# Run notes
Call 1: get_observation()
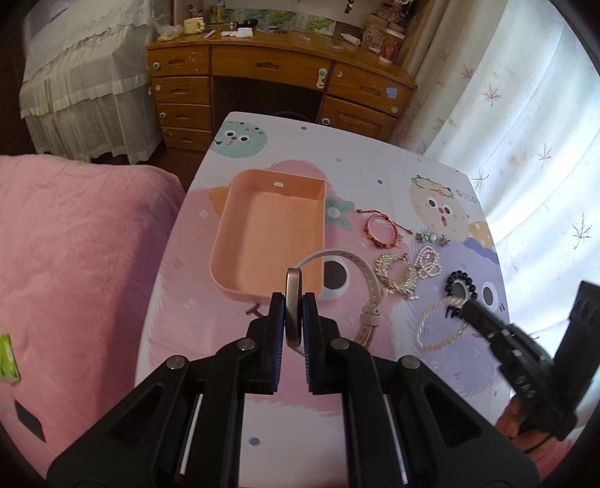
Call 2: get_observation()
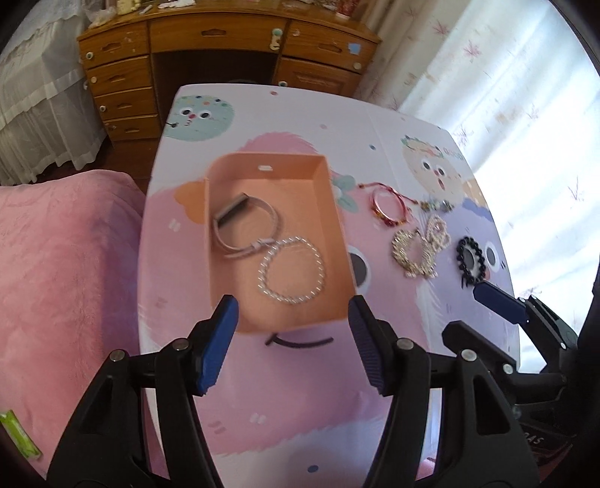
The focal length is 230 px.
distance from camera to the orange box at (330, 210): 10 inches
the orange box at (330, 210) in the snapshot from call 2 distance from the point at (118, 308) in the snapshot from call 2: 18 inches
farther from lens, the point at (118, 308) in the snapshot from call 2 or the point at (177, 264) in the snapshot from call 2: the point at (118, 308) in the snapshot from call 2
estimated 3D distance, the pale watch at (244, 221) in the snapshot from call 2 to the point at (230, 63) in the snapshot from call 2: 31 inches
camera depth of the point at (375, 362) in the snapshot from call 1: 3 inches
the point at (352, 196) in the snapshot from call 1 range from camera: 15 inches
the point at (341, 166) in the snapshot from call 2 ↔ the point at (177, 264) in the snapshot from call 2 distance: 10 inches
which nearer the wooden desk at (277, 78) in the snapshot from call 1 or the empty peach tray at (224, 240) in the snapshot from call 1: the empty peach tray
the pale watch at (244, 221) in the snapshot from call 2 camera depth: 10 inches
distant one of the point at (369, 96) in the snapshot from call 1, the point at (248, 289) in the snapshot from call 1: the point at (369, 96) in the snapshot from call 1
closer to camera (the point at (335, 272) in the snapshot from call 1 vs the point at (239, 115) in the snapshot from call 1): the point at (335, 272) in the snapshot from call 1
